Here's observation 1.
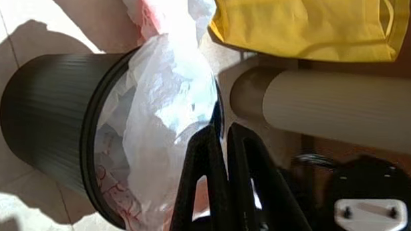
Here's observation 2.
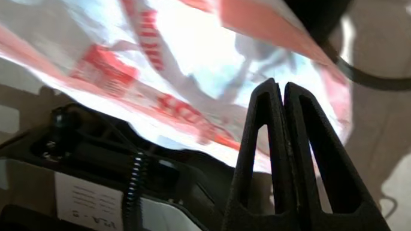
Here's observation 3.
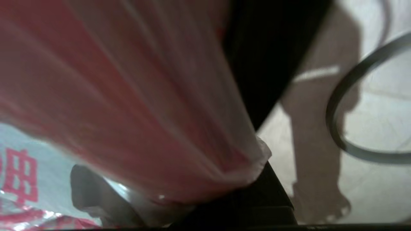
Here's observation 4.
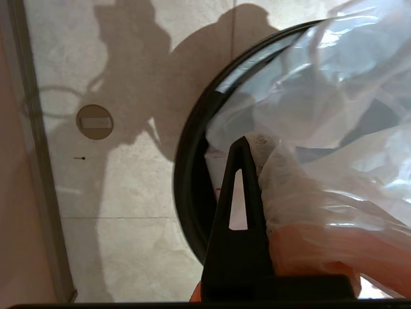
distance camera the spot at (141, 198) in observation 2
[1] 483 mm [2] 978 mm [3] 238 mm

[1]

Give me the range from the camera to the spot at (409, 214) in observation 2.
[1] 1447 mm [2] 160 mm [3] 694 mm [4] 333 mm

[3]

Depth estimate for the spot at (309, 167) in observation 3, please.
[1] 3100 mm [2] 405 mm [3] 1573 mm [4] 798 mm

[2]

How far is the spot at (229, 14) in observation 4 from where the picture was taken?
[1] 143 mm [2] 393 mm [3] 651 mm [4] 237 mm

[2]

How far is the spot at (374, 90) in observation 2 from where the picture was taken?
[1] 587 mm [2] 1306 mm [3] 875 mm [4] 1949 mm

[1]

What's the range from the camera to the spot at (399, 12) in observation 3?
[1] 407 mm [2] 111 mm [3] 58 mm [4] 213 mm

[4]

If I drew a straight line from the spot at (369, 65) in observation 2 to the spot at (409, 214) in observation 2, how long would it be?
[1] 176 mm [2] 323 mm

[2]

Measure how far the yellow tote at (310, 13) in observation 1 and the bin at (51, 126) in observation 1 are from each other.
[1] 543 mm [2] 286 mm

[1]

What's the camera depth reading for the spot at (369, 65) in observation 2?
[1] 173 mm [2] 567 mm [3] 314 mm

[2]

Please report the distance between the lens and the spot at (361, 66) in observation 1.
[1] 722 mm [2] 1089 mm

[2]

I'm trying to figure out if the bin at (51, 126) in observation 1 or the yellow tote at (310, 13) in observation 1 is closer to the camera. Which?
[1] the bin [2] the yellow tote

[1]

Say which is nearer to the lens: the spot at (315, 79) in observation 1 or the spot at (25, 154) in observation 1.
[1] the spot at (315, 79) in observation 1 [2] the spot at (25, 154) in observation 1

[2]

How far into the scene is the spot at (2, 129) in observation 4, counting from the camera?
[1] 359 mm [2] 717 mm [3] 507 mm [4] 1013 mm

[1]

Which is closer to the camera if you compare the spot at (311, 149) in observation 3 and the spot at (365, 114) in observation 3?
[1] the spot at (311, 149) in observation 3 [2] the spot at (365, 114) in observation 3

[2]

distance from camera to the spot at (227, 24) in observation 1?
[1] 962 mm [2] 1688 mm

[1]

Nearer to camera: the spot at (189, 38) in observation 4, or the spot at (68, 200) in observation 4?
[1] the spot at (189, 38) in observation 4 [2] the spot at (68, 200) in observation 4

[1]

